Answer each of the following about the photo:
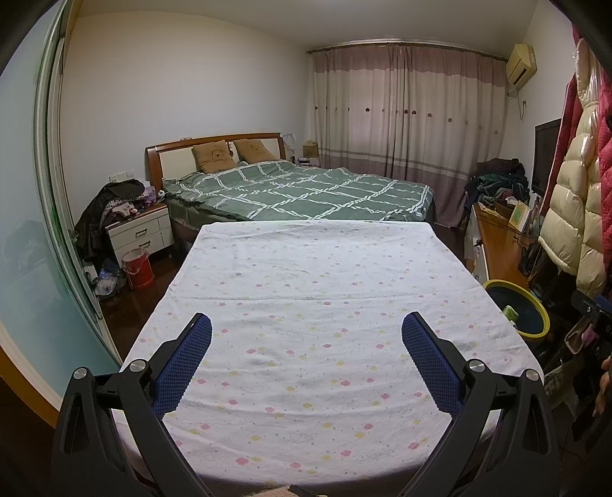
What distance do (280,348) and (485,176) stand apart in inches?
98.83

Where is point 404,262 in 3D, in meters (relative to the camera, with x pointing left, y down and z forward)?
(-0.218, 0.023, 0.475)

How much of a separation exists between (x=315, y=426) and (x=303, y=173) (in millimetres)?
2435

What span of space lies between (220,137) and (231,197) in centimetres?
127.4

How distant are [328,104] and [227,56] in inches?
66.26

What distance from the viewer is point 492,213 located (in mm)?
1461

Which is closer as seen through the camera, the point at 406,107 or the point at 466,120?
the point at 466,120

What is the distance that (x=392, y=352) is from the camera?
0.274 metres

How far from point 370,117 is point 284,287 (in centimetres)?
323.3

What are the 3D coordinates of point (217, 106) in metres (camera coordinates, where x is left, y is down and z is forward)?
(0.976, -1.649, 2.165)

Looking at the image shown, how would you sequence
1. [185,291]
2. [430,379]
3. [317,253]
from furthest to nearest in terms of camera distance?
[317,253] → [185,291] → [430,379]

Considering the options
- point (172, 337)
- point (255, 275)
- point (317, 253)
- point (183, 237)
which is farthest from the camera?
point (183, 237)

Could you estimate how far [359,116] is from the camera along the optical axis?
2885 millimetres

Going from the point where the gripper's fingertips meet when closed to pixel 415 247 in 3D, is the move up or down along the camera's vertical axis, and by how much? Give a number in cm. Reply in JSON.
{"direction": "up", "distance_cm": 4.7}

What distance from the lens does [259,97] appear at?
256.2 cm

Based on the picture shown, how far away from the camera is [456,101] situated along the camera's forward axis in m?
2.031

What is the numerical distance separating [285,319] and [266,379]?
0.344ft

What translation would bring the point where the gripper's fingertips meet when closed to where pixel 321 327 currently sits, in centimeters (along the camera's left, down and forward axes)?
(-2.5, 7.1, 18.9)

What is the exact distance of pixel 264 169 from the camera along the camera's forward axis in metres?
2.381

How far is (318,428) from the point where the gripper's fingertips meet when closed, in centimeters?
15.3

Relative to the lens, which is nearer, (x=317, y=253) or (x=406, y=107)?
(x=317, y=253)

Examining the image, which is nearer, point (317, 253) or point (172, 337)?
point (172, 337)

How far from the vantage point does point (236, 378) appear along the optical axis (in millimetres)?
238

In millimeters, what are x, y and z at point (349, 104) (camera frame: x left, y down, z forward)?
(-667, -2130, 2882)

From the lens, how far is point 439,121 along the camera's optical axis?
7.514 feet

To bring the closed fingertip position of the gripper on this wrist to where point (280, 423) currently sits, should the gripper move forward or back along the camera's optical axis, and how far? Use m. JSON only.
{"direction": "forward", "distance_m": 0.062}

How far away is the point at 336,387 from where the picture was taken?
0.233 meters
